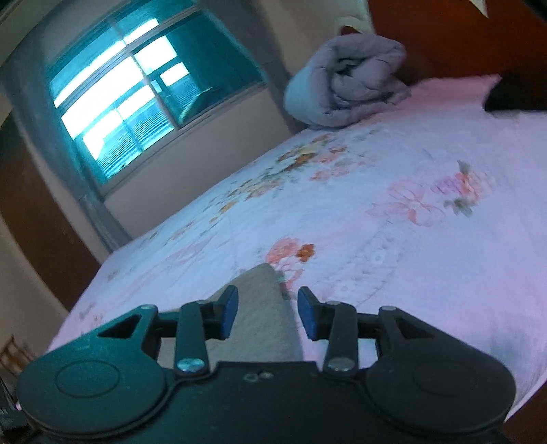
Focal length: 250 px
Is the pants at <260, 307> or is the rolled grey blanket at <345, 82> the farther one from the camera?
rolled grey blanket
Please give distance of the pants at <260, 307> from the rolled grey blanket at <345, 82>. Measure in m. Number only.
0.841
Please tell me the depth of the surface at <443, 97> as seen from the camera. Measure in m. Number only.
0.590
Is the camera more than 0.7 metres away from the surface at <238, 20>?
yes
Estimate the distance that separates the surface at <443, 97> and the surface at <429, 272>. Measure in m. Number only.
0.729
